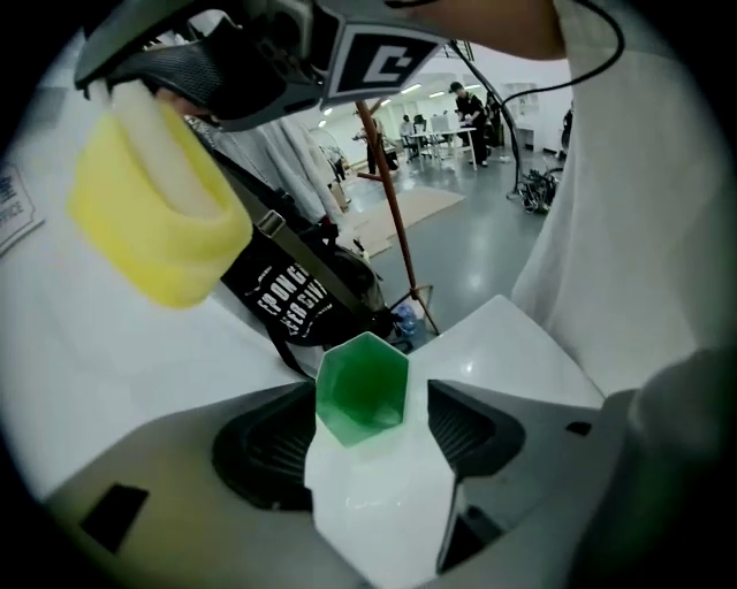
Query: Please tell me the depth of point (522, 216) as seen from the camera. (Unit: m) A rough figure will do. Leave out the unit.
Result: 1.3
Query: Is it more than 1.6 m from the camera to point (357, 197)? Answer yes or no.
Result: yes
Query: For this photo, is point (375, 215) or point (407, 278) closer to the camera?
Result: point (407, 278)
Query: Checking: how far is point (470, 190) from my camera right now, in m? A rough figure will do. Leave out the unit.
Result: 1.9
